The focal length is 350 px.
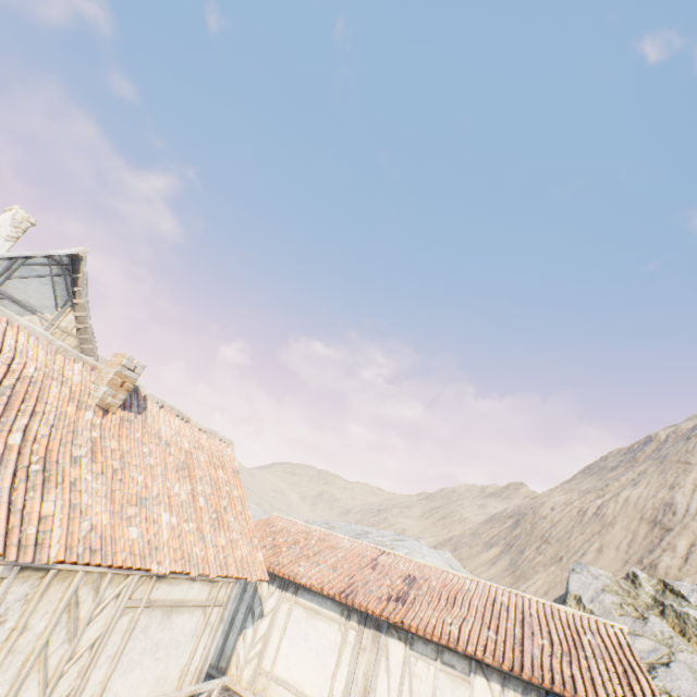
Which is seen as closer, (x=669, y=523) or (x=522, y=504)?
(x=669, y=523)

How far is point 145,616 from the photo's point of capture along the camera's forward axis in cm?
598

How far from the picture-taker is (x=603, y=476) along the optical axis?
63.2 meters

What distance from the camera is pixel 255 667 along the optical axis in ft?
32.1

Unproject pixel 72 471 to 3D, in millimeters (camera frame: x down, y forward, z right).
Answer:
(2004, 5699, -4515)

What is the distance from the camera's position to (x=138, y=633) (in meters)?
5.89

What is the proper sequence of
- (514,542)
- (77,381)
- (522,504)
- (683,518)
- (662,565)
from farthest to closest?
1. (522,504)
2. (514,542)
3. (683,518)
4. (662,565)
5. (77,381)

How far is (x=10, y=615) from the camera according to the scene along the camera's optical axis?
172 inches

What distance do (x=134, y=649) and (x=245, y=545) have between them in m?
3.06

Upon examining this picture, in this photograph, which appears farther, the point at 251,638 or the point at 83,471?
the point at 251,638

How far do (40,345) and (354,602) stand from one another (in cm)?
928

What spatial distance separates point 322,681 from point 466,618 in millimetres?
4101

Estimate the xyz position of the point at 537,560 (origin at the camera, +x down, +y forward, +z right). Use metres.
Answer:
(25.98, 42.75, 23.18)

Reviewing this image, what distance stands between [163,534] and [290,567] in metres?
5.18

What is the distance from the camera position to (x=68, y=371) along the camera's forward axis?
6.95 m

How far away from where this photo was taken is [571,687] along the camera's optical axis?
7000mm

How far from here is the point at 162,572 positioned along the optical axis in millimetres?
6070

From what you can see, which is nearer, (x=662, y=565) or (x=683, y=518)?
(x=662, y=565)

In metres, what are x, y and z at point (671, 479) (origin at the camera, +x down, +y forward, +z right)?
(17.63, 46.81, 43.37)

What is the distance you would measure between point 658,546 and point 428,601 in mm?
41774

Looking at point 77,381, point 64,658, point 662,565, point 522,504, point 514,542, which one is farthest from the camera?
point 522,504

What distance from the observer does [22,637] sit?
4.49m

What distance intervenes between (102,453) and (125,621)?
9.12 feet
